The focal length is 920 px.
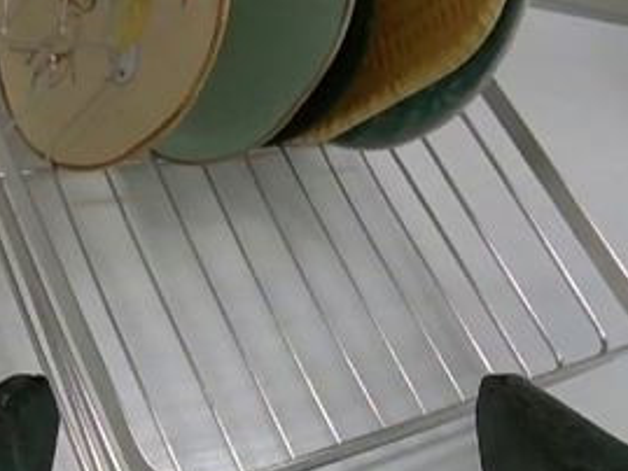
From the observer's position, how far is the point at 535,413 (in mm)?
120

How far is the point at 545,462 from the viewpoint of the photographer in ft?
0.368

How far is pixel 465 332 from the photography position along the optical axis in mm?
578

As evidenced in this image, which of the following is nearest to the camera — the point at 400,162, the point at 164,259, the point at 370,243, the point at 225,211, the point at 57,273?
the point at 57,273

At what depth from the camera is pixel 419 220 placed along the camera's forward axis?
62.3 cm

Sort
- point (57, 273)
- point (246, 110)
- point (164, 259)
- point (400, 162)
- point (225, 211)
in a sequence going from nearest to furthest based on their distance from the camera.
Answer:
point (57, 273) < point (246, 110) < point (164, 259) < point (225, 211) < point (400, 162)

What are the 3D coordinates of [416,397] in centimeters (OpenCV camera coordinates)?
(5.9, 9.4, 52.5)

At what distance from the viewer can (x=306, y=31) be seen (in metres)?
0.452

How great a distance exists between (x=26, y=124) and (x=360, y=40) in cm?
18.4

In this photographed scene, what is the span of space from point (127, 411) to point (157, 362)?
0.034 m

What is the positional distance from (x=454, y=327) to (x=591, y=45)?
1.405 ft

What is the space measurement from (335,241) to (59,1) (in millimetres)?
217

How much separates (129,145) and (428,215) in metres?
0.263

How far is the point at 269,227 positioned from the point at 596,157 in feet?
1.126

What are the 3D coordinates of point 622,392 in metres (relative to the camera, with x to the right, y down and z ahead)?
(0.207, 0.106, 0.612)

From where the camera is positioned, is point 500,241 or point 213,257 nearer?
point 213,257

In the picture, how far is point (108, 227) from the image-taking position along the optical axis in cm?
50.4

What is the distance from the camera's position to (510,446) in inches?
5.17

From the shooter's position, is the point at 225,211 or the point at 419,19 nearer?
the point at 419,19

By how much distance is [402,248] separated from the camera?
0.600m

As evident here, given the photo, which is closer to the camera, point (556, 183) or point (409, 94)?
point (409, 94)

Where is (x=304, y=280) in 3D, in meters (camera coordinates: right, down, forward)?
(-0.006, 0.027, 0.543)

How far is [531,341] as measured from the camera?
601 millimetres
